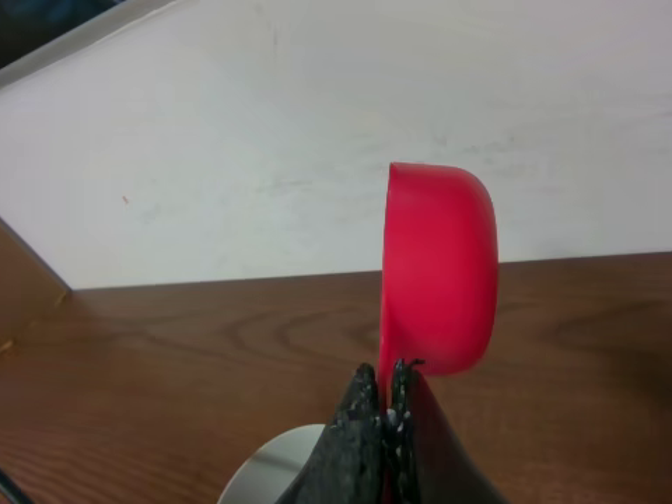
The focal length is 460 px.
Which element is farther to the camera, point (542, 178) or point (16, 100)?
point (16, 100)

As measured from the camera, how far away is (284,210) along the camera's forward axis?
58.4 centimetres

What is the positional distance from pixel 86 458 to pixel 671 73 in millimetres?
692

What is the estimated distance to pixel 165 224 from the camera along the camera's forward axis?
2.292 feet

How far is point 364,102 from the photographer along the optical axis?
0.448 m

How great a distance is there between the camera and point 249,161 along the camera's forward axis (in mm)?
553

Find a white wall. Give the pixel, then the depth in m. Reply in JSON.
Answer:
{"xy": [493, 97], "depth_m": 0.396}

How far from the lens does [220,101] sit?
0.516m

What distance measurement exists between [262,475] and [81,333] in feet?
1.952

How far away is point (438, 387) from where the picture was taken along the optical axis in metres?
0.410

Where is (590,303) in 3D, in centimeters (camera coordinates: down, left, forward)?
(4.9, -24.1, 41.0)

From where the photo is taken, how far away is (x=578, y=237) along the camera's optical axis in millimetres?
447

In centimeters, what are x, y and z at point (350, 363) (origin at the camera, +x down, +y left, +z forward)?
(11.7, -1.7, 48.0)

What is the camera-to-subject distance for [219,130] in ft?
1.782

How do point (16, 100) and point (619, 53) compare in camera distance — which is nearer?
point (619, 53)

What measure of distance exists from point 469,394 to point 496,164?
0.719 feet

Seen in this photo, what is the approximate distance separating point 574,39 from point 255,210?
1.345 feet

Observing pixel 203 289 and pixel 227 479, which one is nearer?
pixel 227 479

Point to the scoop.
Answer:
[443, 266]
